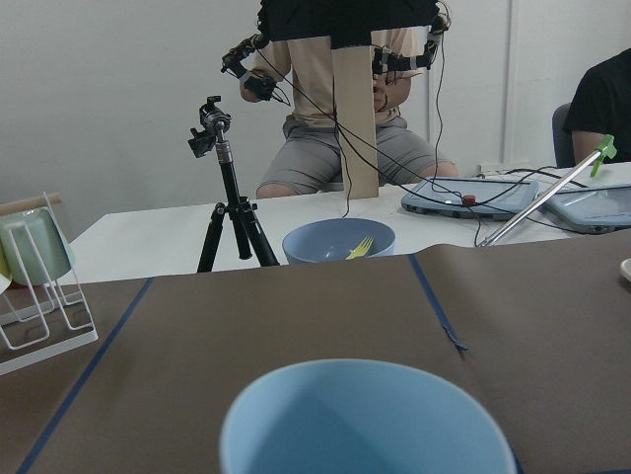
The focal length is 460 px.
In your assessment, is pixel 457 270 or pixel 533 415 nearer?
pixel 533 415

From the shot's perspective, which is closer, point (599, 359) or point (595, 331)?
point (599, 359)

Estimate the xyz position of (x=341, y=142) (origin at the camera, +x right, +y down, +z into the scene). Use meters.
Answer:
(0.069, -0.260, 1.230)

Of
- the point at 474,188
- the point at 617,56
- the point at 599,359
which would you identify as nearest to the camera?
the point at 599,359

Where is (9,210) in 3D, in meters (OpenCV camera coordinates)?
(-0.349, -0.033, 0.520)

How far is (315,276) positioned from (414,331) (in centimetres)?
18.7

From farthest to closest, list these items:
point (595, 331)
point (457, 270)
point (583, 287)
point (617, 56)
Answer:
1. point (617, 56)
2. point (457, 270)
3. point (583, 287)
4. point (595, 331)

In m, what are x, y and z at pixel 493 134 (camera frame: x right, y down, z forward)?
(1.002, -0.591, 2.589)

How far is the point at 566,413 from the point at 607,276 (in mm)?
267

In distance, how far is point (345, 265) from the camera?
0.681 meters

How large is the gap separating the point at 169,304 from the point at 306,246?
0.294m

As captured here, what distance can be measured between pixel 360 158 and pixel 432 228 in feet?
1.026

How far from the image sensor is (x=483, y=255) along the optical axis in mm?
669

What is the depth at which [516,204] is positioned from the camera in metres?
1.039

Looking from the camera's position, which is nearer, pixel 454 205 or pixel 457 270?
pixel 457 270

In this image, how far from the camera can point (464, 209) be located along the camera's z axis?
1053mm

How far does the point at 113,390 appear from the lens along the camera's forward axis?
1.546 feet

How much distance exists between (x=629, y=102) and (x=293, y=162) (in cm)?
114.2

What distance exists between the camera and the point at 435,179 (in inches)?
49.44

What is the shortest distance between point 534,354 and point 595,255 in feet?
0.857

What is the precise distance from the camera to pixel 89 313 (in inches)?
23.64

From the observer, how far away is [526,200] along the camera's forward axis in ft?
3.462

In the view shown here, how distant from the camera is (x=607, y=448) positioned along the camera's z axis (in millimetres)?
351
